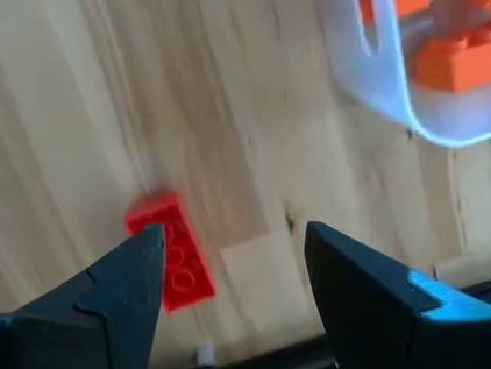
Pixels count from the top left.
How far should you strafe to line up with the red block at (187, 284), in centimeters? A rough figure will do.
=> left 2 cm
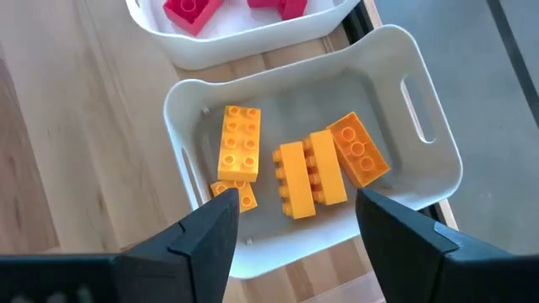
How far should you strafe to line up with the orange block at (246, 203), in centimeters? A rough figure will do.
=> left 4 cm
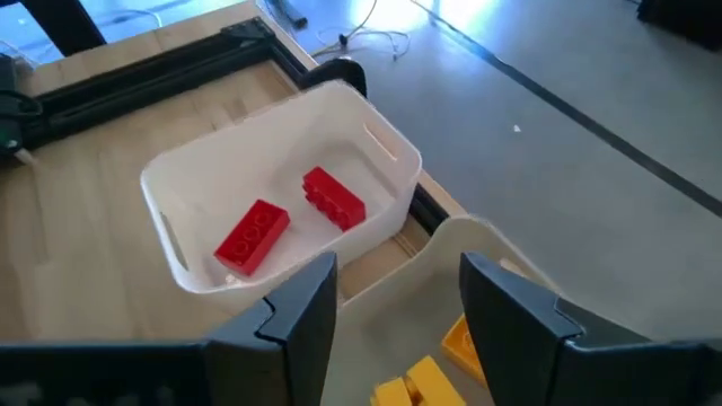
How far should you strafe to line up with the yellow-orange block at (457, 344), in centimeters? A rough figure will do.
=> right 5 cm
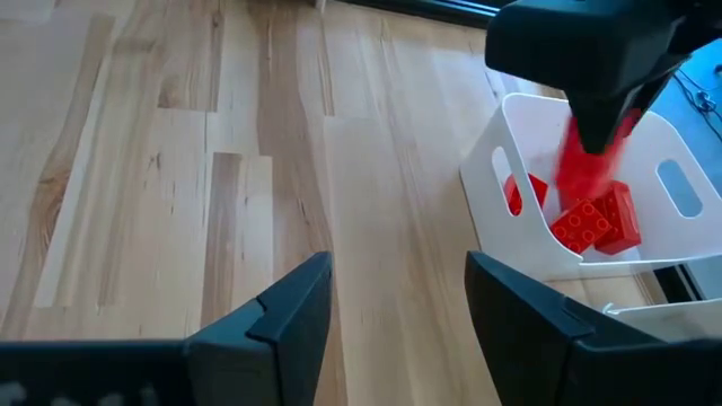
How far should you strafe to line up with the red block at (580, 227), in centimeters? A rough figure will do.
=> right 18 cm
